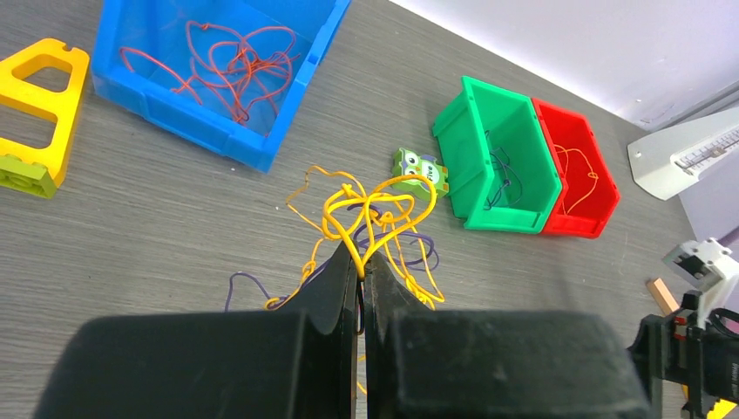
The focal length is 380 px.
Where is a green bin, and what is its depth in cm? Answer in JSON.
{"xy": [476, 120], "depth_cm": 43.2}
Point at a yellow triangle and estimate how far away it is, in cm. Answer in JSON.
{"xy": [44, 104], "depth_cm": 29.5}
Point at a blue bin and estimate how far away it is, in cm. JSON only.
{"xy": [142, 24], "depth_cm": 30.1}
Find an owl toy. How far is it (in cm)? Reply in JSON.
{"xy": [411, 163], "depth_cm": 44.4}
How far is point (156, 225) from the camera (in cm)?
30.9
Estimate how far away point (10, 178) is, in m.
0.264
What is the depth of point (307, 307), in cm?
8.5
